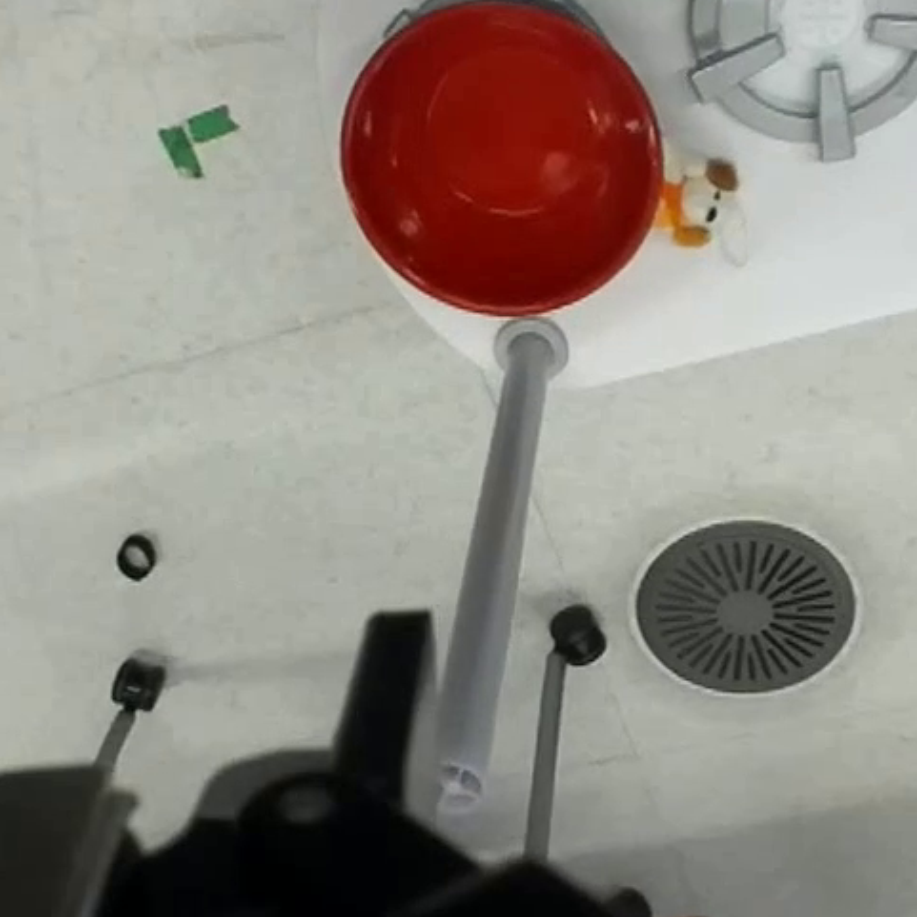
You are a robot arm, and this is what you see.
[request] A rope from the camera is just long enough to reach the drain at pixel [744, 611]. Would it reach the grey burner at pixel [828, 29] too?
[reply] yes
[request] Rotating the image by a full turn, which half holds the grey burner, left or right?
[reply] right
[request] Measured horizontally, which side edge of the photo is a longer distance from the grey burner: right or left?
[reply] left
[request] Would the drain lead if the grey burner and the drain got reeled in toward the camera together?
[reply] no
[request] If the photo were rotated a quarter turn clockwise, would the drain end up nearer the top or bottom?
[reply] bottom
